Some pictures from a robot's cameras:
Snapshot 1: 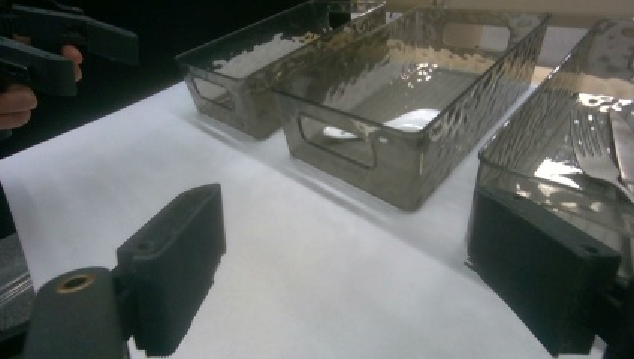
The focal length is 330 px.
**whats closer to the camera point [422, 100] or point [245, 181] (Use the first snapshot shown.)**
The nearer one is point [245, 181].

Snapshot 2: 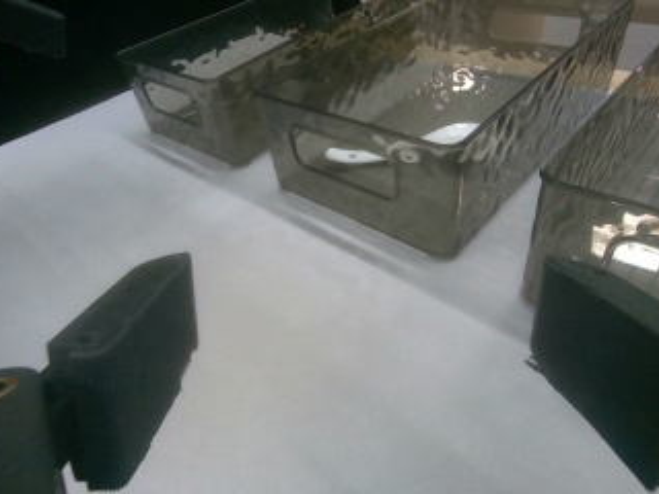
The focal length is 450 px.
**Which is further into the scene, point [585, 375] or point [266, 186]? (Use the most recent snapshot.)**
It's point [266, 186].

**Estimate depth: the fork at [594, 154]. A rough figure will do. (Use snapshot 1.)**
Maybe 27 cm.

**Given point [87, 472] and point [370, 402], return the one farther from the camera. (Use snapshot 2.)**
Point [370, 402], it's more distant.

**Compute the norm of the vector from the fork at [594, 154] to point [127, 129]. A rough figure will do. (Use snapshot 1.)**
About 53 cm.

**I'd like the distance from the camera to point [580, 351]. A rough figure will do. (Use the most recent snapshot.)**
I'd say 8 cm.

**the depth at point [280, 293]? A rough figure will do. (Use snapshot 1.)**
Approximately 22 cm.

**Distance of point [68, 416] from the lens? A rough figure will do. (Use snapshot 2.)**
I'd estimate 6 cm.

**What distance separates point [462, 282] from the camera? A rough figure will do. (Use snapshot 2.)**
Point [462, 282] sits about 25 cm away.

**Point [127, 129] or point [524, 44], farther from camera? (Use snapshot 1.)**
Point [127, 129] is farther.

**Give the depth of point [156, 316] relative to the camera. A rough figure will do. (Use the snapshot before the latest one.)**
I'd estimate 6 cm.

